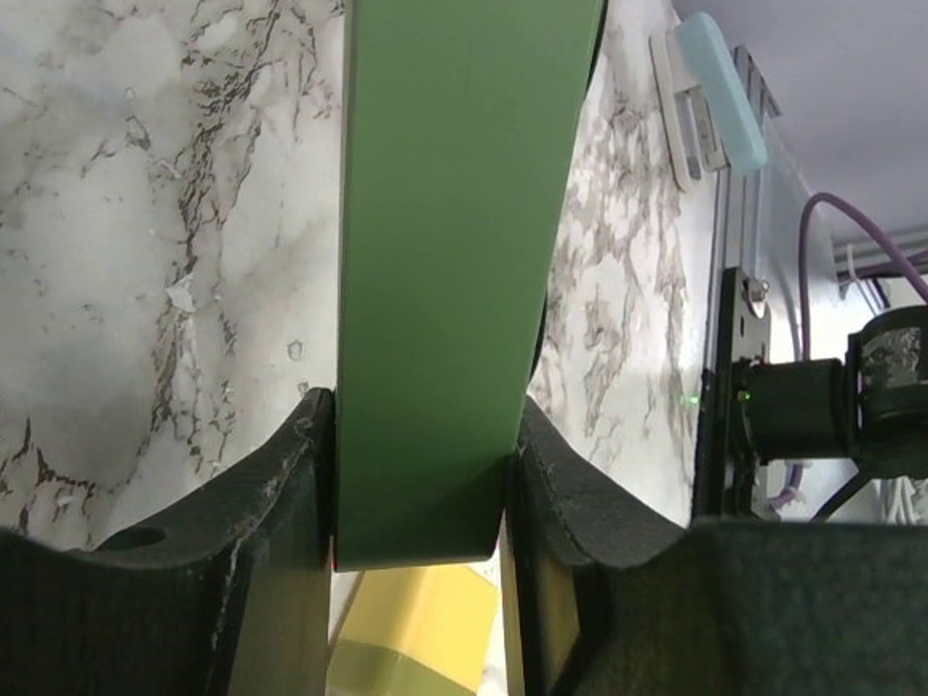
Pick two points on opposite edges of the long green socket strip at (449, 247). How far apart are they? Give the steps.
Real span ≈ 2.8 cm
Endpoints: (341, 244), (552, 250)
Apparent span = sqrt((552 - 341)^2 + (250 - 244)^2) = 211 px
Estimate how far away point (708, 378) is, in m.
0.437
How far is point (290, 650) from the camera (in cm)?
9.0
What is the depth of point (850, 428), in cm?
39.4
